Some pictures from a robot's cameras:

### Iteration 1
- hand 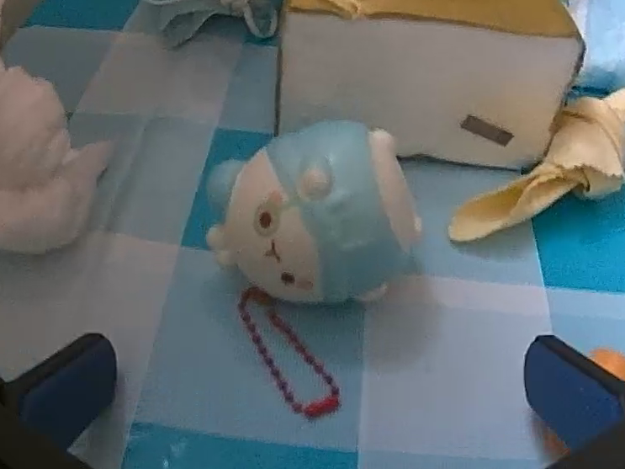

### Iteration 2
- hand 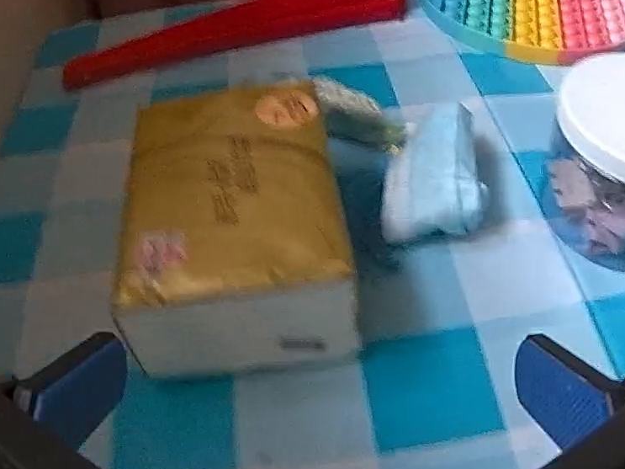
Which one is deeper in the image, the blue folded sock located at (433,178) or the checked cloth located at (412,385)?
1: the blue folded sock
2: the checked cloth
1
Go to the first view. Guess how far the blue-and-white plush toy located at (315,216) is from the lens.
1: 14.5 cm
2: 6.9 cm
1
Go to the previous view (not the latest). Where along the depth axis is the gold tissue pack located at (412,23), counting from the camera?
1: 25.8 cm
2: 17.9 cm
2
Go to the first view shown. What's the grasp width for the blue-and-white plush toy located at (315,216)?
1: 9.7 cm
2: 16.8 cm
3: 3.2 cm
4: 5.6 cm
4
